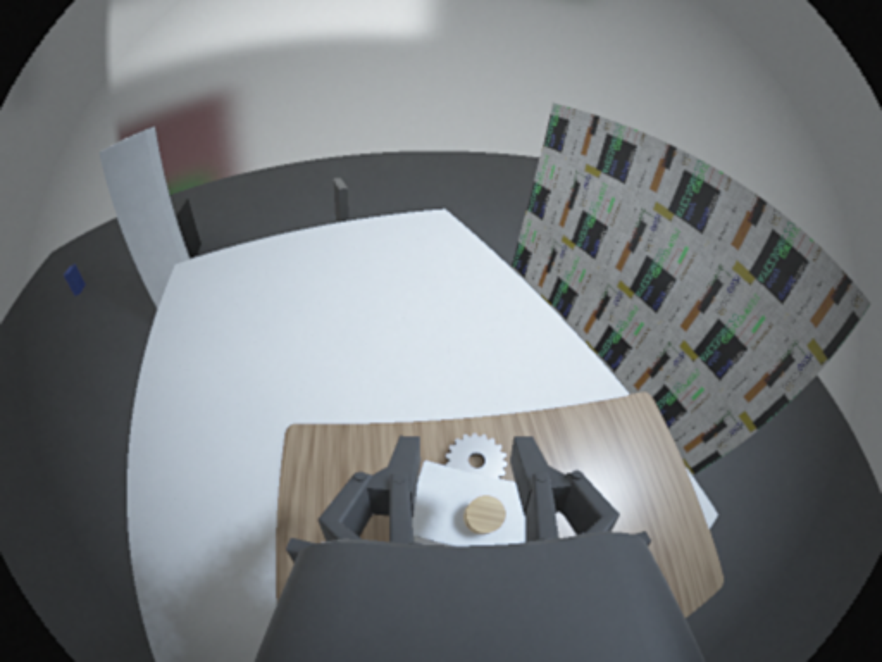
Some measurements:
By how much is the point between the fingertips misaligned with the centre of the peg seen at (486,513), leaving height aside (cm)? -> About 3.0 cm
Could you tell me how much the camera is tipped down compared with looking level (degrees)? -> About 45°
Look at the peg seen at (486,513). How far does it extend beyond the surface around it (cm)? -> About 1.0 cm
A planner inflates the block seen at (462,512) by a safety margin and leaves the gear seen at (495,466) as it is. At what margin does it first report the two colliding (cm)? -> About 0.8 cm
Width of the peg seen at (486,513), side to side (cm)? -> About 2.4 cm
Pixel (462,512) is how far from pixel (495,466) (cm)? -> About 8.8 cm
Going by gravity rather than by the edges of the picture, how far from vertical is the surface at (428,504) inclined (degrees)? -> About 90°
